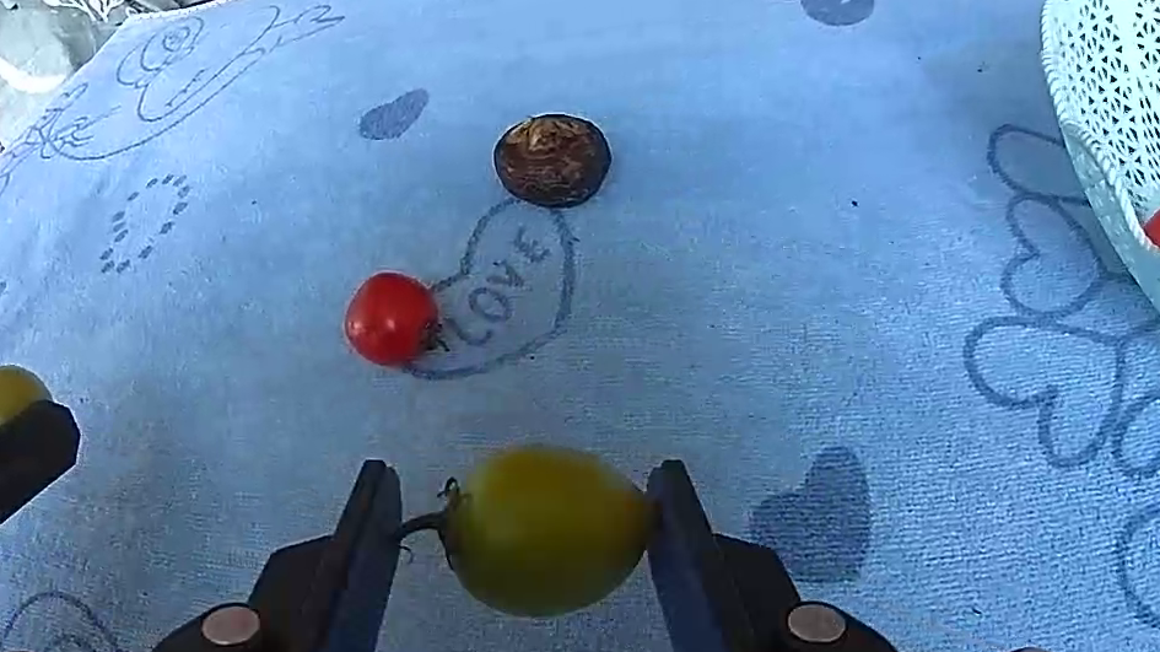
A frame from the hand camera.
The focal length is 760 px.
If the pale blue lacy plastic basket at (1122, 52) were pushed directly away from the centre of the photo, which way would it move in the image, left or right?
Right.
Should the camera pan right to bring the red cherry tomato at (392, 312) to the centre of the shot?
No.
